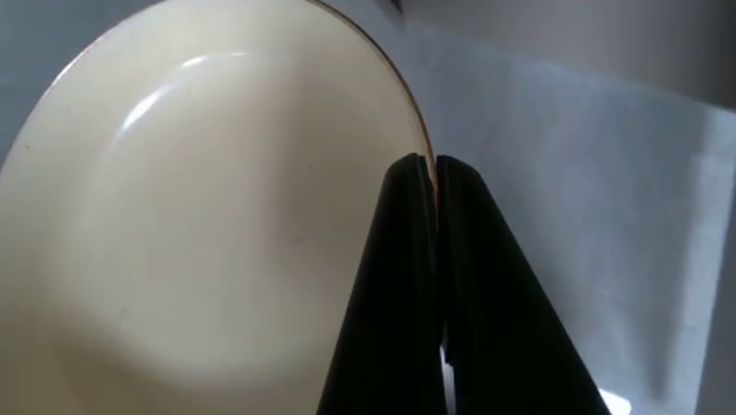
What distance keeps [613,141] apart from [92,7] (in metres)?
0.712

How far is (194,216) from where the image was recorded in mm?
160

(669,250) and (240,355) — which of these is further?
(669,250)

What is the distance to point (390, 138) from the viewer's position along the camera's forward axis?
135 millimetres

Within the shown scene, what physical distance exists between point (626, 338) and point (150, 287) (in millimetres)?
631

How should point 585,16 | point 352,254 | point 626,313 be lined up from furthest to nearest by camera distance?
point 626,313
point 585,16
point 352,254

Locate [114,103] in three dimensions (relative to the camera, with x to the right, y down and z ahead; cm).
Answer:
(-7.8, -3.2, 16.2)

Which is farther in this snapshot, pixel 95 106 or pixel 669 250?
pixel 669 250

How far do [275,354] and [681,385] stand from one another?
0.653 metres

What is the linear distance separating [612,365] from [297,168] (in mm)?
631

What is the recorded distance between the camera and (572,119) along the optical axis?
0.633m

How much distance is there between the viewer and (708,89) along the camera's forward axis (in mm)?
473

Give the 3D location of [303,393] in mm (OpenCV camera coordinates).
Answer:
(-17, 50, 143)

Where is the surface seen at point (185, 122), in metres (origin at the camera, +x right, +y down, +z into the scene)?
(-0.057, -0.027, 0.163)

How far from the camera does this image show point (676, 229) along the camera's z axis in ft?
1.993

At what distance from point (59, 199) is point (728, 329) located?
0.548 m

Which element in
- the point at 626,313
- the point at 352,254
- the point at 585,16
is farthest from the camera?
the point at 626,313

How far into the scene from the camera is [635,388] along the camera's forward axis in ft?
2.099

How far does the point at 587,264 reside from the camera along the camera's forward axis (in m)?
0.643

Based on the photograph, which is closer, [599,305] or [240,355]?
[240,355]

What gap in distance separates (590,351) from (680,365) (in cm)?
10.4

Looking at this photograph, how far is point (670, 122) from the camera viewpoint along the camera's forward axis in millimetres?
597

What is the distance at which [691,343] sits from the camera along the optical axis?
61.5cm
